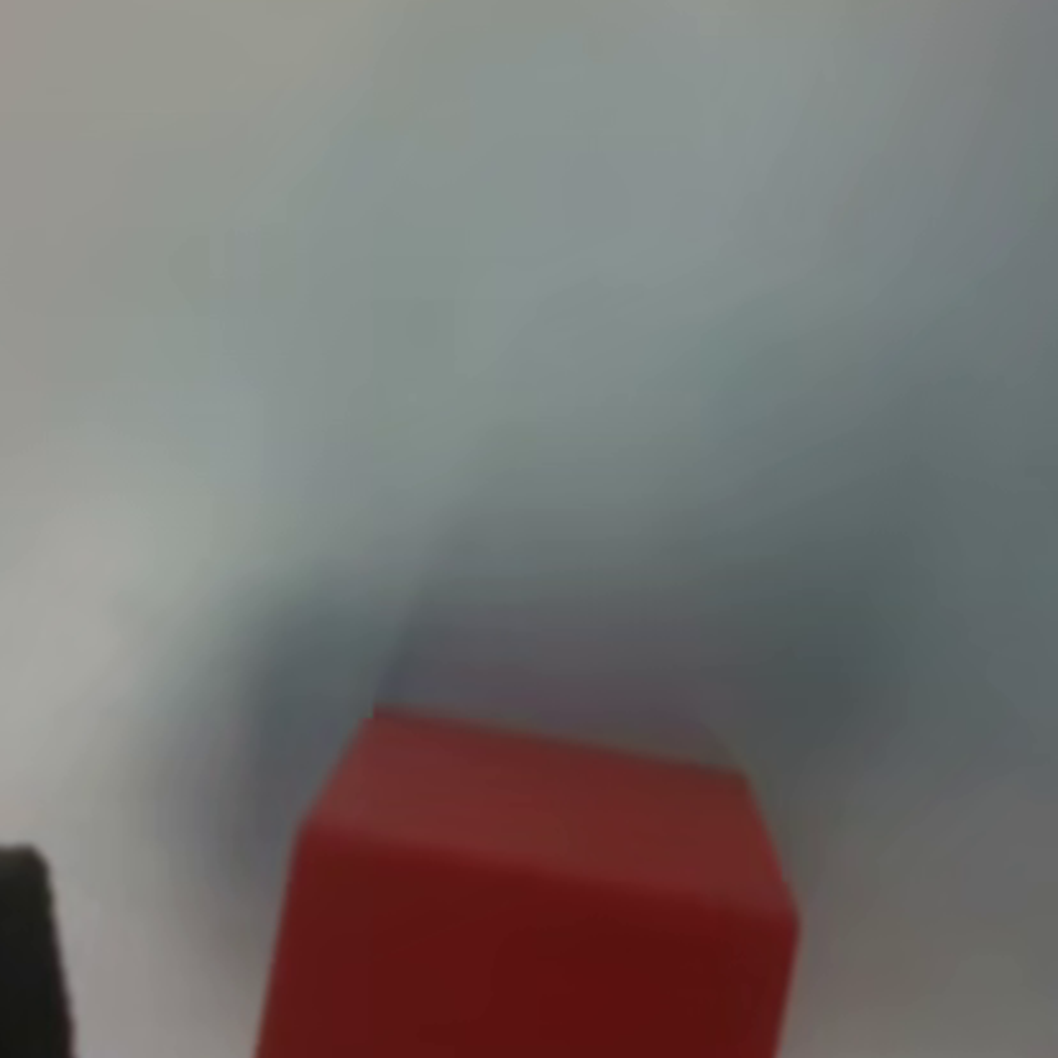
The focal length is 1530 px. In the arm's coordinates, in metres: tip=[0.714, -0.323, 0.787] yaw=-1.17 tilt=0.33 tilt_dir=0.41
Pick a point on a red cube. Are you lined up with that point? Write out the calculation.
Red cube: at (540, 934)
Spot straight below the gripper: (587, 892)
Gap right in the picture ≈ -0.004 m
Gap up in the picture ≈ -0.004 m
Picture right, in the arm's axes = (cos(yaw), sin(yaw)) = (cos(-1.17), sin(-1.17)) = (0.390, -0.921)
Picture up, in the arm's axes = (-sin(yaw), cos(yaw)) = (0.921, 0.390)
Move = gap right × picture right + gap up × picture up = -0.004 × (0.390, -0.921) + (-0.004) × (0.921, 0.390) = (-0.005, 0.002) m
Target = tip + move = (0.714, -0.323) + (-0.005, 0.002) = (0.709, -0.321) m
Distance to move = √((-0.005)² + 0.002²) = 0.005 m
Lined up (within 0.02 m)? 0.005 < 0.02, so yes
